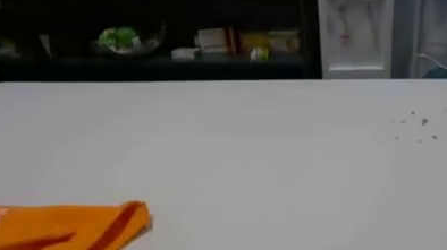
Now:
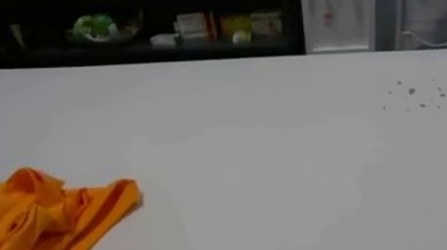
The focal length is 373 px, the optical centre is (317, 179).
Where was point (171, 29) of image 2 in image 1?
[192, 44]
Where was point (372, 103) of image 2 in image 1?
[384, 132]
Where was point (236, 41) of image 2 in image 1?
[254, 57]
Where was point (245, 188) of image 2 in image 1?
[255, 215]
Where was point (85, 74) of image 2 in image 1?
[107, 89]
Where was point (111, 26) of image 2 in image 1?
[135, 39]
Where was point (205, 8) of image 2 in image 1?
[225, 24]
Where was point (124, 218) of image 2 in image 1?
[135, 240]
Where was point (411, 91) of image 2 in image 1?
[424, 121]
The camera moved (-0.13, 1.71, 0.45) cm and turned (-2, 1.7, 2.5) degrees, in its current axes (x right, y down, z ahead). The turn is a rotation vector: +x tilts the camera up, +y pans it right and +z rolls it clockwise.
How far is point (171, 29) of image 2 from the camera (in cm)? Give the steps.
In image 1: (192, 44)
Lens distortion: small
With the camera's turn undone = (192, 44) rotated by (2, -1.7, -2.5) degrees = (172, 34)
Disparity in y = 34 - 29 = 5 px, too small to triangulate
Depth ≈ 196.0 cm
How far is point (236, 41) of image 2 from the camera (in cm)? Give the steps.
In image 1: (254, 57)
Lens distortion: small
With the camera's turn undone = (254, 57) rotated by (2, -1.7, -2.5) degrees = (236, 45)
Disparity in y = 45 - 41 = 4 px, too small to triangulate
Depth ≈ 171.8 cm
